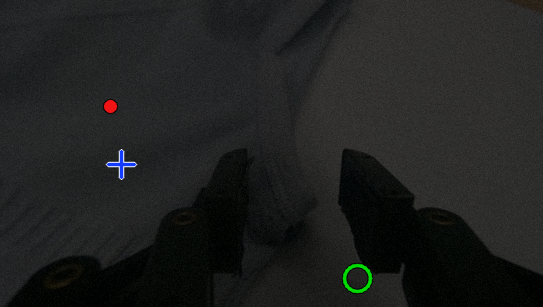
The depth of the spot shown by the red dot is 146 millimetres.
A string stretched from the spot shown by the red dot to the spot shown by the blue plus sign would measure 42 millimetres.
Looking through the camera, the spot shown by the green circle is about 115 millimetres away.
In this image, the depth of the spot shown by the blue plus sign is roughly 123 millimetres.
